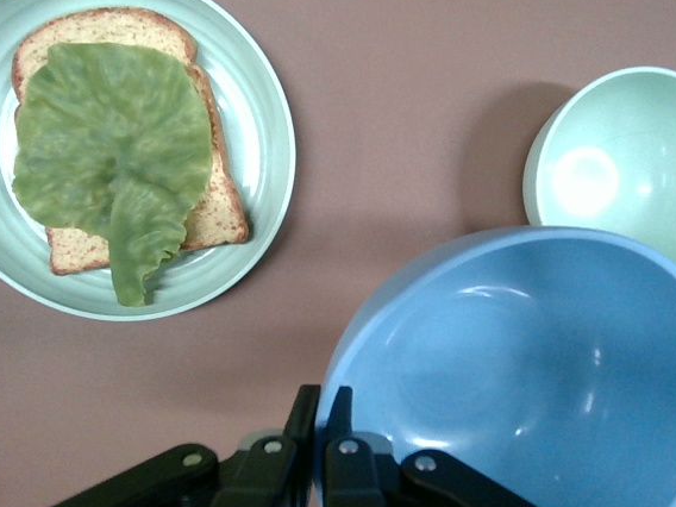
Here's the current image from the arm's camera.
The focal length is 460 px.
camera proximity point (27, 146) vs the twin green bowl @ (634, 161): Point (27, 146)
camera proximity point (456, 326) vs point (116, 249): Point (456, 326)
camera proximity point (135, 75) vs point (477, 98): Point (135, 75)
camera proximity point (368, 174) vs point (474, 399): Point (474, 399)
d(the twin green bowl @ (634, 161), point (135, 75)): 0.325 metres
